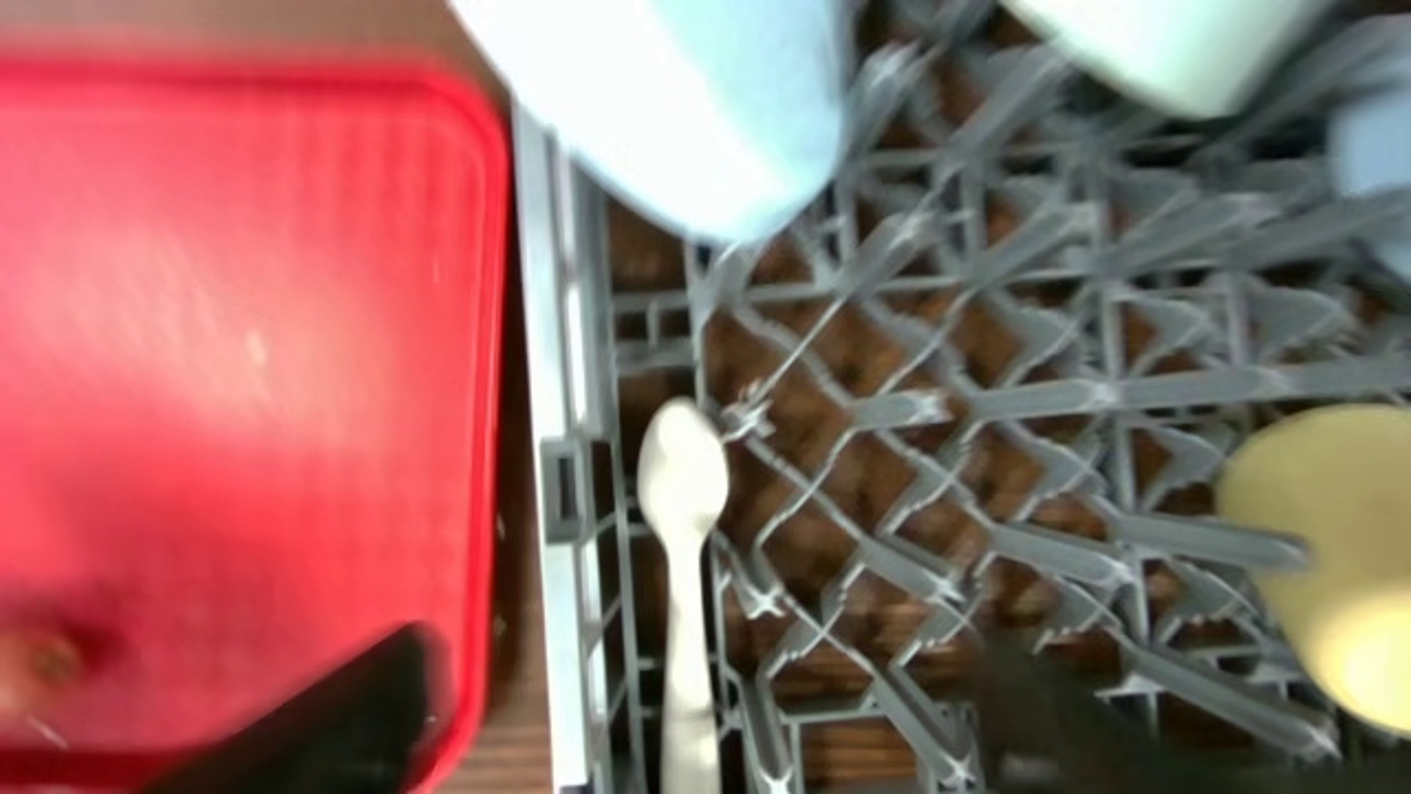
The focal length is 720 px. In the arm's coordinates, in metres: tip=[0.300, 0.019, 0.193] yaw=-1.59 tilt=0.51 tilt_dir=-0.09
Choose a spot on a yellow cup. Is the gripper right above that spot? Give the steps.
Yellow cup: at (1323, 561)
Where the gripper would land: (681, 526)
Gap right in the image ≈ 0.189 m
Gap up in the image ≈ -0.003 m
Image right, in the arm's axes = (cos(yaw), sin(yaw)) = (cos(-1.59), sin(-1.59)) = (-0.019, -1.000)
Image up, in the arm's axes = (-sin(yaw), cos(yaw)) = (1.000, -0.019)
Move = gap right * image right + gap up * image up = 0.189 * (-0.019, -1.000) + (-0.003) * (1.000, -0.019) = (-0.007, -0.189) m
New position = tip + move = (0.300, 0.019) + (-0.007, -0.189) = (0.293, -0.170) m
Distance to move = sqrt((-0.007)^2 + (-0.189)^2) = 0.189 m
Lined up (within 0.02 m)? 0.189 >= 0.02, so no
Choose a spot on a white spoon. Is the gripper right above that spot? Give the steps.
White spoon: at (688, 576)
Where the gripper would land: (681, 526)
Gap right in the image ≈ 0.003 m
Gap up in the image ≈ -0.019 m
Image right, in the arm's axes = (cos(yaw), sin(yaw)) = (cos(-1.59), sin(-1.59)) = (-0.019, -1.000)
Image up, in the arm's axes = (-sin(yaw), cos(yaw)) = (1.000, -0.019)
Move = gap right * image right + gap up * image up = 0.003 * (-0.019, -1.000) + (-0.019) * (1.000, -0.019) = (-0.019, -0.003) m
New position = tip + move = (0.300, 0.019) + (-0.019, -0.003) = (0.281, 0.016) m
Distance to move = sqrt((-0.019)^2 + (-0.003)^2) = 0.019 m
Lined up (within 0.02 m)? 0.019 < 0.02, so yes
